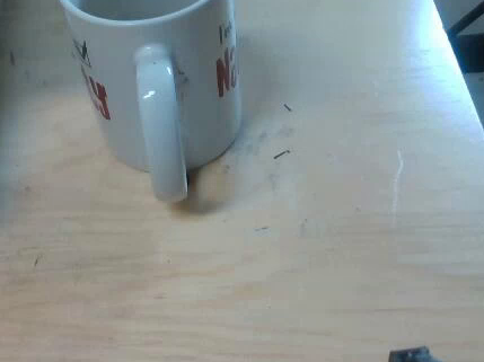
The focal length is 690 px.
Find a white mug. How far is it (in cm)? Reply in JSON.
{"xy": [159, 65], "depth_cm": 29.6}
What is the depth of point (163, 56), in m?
0.30
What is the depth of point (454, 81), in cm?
39.2
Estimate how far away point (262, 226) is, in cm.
34.3
